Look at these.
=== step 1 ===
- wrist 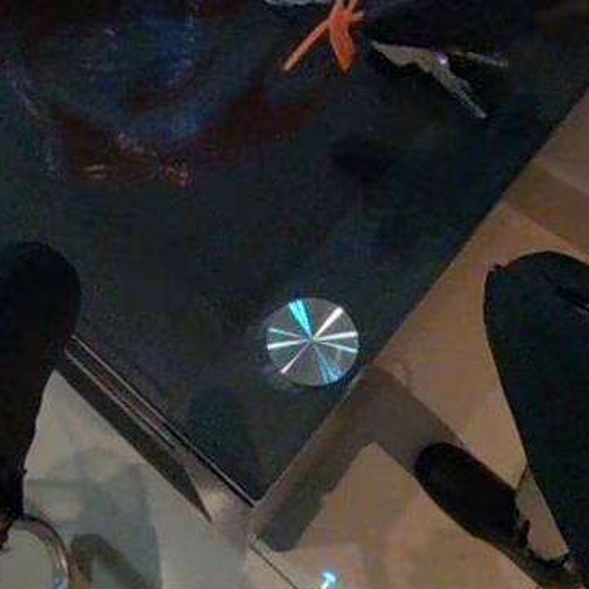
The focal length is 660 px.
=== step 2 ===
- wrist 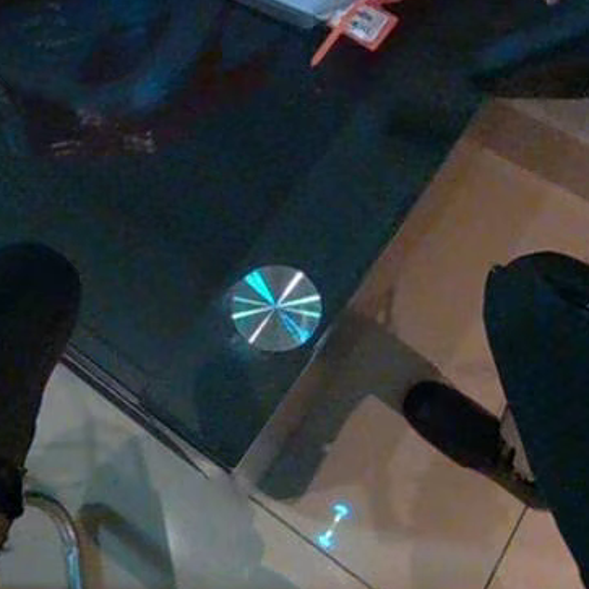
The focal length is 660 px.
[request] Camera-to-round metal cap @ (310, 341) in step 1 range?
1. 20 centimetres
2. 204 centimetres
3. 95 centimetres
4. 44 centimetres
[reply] 1.
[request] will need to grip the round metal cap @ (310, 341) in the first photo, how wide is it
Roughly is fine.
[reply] 3 centimetres
